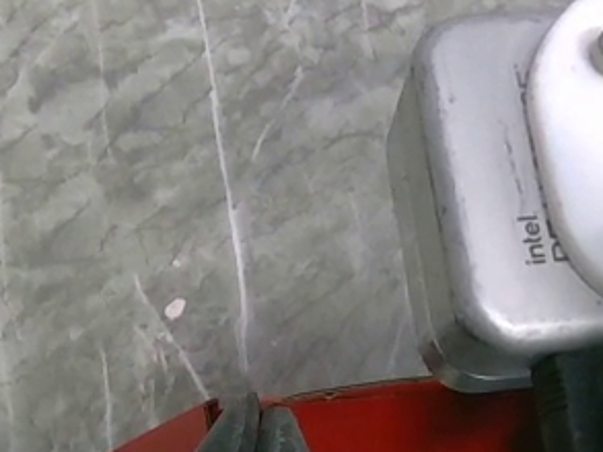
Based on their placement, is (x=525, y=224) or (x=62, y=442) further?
(x=62, y=442)

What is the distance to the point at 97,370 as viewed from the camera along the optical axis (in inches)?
9.68

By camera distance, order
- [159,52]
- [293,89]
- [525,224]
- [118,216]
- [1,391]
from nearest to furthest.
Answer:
[525,224]
[1,391]
[118,216]
[159,52]
[293,89]

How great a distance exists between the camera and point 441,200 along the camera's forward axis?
0.09 metres

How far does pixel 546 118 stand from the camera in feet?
0.29

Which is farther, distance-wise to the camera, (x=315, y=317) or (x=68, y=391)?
(x=315, y=317)

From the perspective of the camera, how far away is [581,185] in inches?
3.39

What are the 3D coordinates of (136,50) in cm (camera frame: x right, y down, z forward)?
(-5.6, -5.9, 28.2)

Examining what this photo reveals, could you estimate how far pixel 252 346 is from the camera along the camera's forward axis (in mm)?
276

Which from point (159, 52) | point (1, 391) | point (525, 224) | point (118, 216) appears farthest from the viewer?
point (159, 52)

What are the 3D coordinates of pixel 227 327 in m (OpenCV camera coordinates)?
(-0.025, 0.035, 0.273)

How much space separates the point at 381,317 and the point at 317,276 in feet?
0.10

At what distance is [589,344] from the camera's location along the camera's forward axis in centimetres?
8.5

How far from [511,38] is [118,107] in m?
0.20

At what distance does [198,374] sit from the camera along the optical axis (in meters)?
0.26

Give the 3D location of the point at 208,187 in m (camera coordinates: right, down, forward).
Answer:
(-0.032, -0.013, 0.283)

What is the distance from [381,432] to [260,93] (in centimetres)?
16.1

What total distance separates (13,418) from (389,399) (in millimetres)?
116

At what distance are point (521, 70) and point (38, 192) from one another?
0.19 m

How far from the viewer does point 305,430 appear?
0.17m

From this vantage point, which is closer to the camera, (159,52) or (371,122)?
(159,52)

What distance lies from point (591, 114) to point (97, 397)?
0.19m

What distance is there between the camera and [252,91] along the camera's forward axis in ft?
0.99
